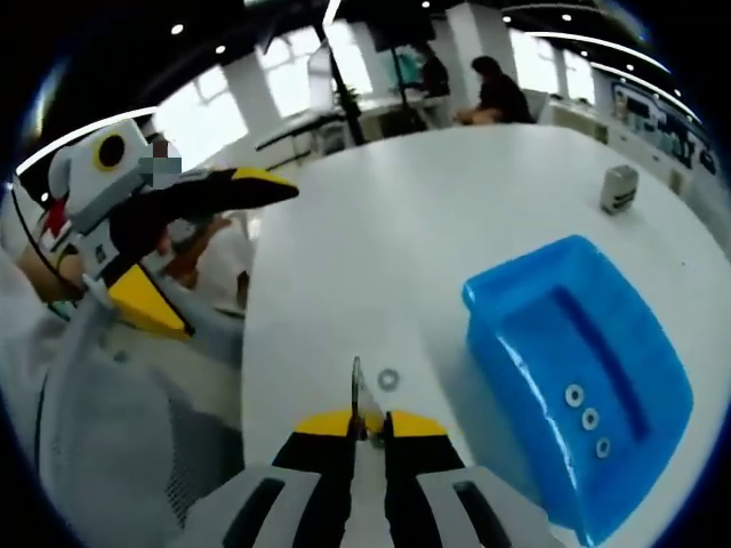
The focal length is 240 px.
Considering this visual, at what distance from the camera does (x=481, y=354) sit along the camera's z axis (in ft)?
0.45

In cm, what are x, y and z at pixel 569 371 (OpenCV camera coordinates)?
(14.0, 5.6, 11.9)

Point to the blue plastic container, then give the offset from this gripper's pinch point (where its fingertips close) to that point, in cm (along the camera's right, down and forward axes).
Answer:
(514, 331), offset (10.2, -3.2, 2.7)

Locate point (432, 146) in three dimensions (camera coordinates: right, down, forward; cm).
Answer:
(14.2, -32.5, 45.9)

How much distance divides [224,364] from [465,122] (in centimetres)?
216.9

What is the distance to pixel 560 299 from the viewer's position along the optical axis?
15.5cm

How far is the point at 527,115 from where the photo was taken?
121.4cm

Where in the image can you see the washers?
[591,419]

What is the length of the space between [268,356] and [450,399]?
14.8 centimetres

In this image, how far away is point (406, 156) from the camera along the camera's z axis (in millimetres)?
435

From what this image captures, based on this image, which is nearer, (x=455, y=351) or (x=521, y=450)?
(x=521, y=450)

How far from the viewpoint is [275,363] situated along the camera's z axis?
18.4 cm

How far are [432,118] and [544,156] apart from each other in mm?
1772

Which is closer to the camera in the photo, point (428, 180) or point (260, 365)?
point (260, 365)

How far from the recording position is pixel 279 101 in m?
2.59

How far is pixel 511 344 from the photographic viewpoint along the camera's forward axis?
0.10m

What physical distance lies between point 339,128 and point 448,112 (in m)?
0.99

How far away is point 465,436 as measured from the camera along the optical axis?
0.389 ft

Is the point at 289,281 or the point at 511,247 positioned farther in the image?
the point at 289,281
